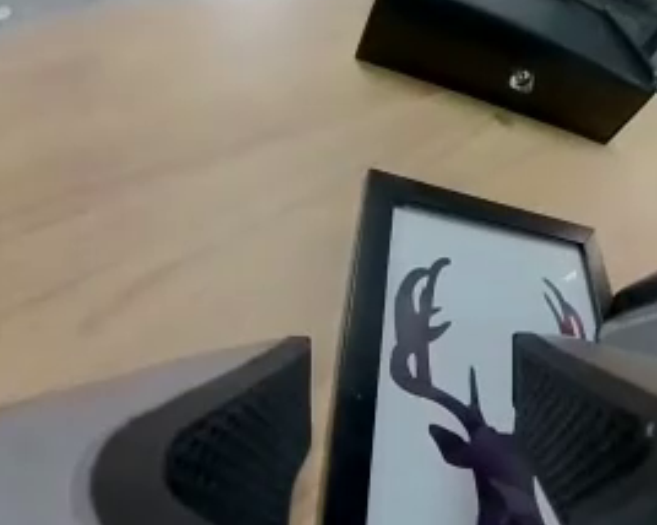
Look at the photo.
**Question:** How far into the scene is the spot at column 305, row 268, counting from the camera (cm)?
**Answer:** Close to 17.1 cm.

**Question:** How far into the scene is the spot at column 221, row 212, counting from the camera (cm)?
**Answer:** Close to 17.4 cm.

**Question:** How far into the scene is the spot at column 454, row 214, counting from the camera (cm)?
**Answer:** Close to 18.8 cm.

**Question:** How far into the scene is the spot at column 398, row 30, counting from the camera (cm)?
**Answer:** Close to 21.3 cm.

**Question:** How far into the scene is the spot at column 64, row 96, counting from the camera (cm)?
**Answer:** Close to 17.8 cm.

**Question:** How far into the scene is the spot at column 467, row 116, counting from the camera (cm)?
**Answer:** Close to 23.8 cm.

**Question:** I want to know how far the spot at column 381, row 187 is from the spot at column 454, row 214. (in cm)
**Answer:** Around 4.2 cm, point to point.

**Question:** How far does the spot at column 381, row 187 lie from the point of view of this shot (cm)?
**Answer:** That's 18.9 cm.

